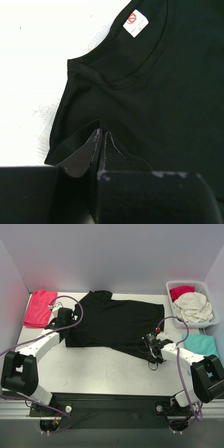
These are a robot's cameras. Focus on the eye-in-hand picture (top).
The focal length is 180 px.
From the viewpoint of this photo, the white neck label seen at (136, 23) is 24.2 centimetres away.
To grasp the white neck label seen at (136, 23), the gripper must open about 3.0 centimetres.
